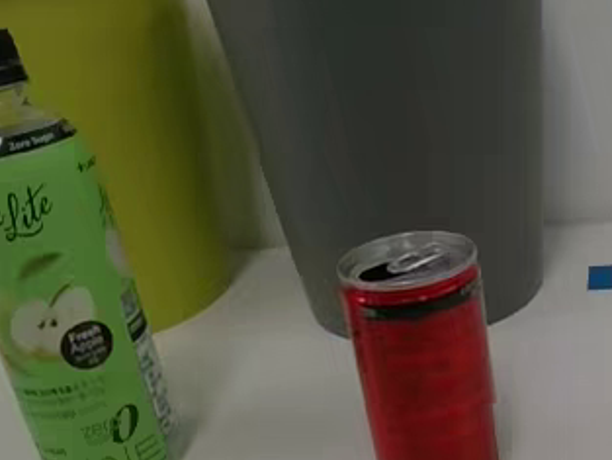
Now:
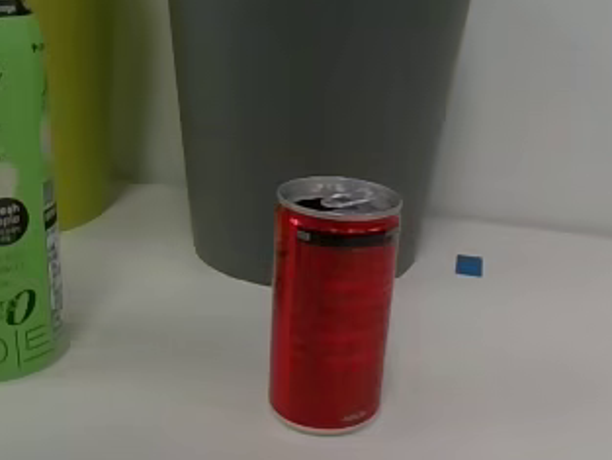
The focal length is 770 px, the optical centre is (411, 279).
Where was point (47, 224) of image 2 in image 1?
[134, 335]
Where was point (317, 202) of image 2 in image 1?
[383, 269]
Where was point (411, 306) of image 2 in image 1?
[539, 340]
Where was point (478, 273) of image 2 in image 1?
out of view
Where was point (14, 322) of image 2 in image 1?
[121, 439]
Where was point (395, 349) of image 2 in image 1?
[522, 396]
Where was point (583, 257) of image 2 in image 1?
out of view
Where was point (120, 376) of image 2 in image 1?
out of view
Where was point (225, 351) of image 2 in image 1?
[340, 428]
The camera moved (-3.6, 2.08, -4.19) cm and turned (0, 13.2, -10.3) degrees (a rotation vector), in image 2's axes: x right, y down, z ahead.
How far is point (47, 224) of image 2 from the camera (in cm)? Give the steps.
Match in image 1: (134, 335)
Lens distortion: small
With the camera's turn undone = (134, 335) rotated by (0, -13.2, 10.3) degrees = (-94, 268)
Disparity in x = -94 - 47 = -141 px
Pixels from centre = -94 - 411 = -505 px
Depth = (focal length * move right - pixels from centre * move ahead) / disparity = (770 * (-3.6) - (-505) * (-4.19)) / (-141) = (-2772 - 2115.95) / (-141) = -4887.95 / (-141) = 34.7 cm
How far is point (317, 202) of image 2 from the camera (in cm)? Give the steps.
Match in image 1: (383, 269)
Lens distortion: small
With the camera's turn undone = (383, 269) rotated by (0, -13.2, 10.3) degrees = (204, 247)
Disparity in x = 204 - 317 = -113 px
Pixels from centre = 204 - 411 = -207 px
Depth = (focal length * move right - pixels from centre * move ahead) / disparity = (770 * (-3.6) - (-207) * (-4.19)) / (-113) = (-2772 - 867.33) / (-113) = -3639.33 / (-113) = 32.2 cm
